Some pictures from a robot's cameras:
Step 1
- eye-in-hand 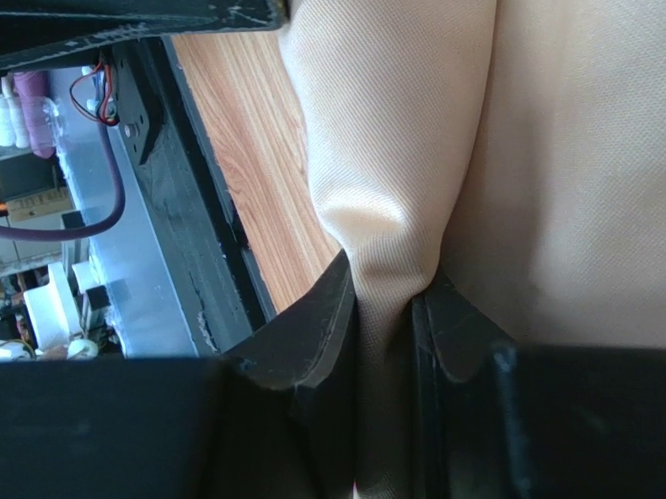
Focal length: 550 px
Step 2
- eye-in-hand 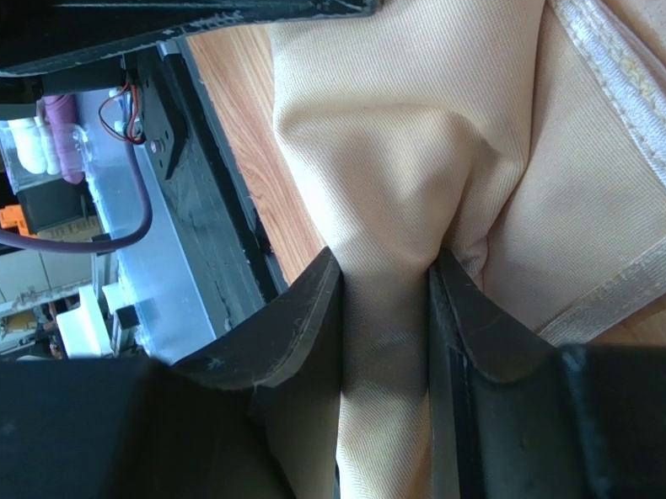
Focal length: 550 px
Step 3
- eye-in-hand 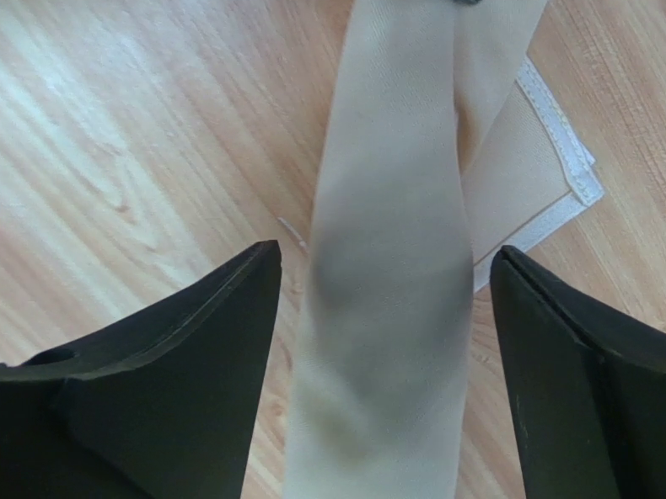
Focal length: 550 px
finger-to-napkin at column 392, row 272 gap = 1.9cm
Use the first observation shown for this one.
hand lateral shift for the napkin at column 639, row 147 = right: 4.6cm
